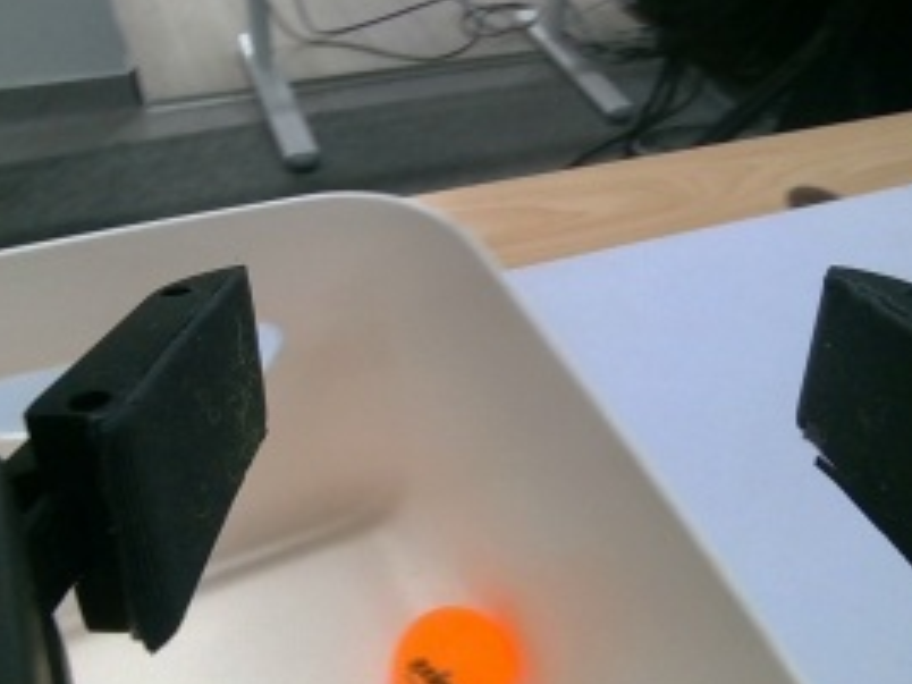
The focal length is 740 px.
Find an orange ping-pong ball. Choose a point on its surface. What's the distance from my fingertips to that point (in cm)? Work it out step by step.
Where the fingertips would meet: at (518, 346), depth ≈ 10.8 cm
Orange ping-pong ball: at (454, 672), depth ≈ 24.1 cm
Ahead = object depth − fingertip depth = 24.1 − 10.8 = 13.3 cm
Right of the fingertips ≈ -1.5 cm
Down from the fingertips ≈ 10.1 cm
Total distance = √(ahead² + right² + down²) = √(13.3² + (-1.5)² + 10.1²) = 16.8 cm
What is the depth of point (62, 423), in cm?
6.9
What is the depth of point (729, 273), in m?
0.431
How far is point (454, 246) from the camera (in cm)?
19.1
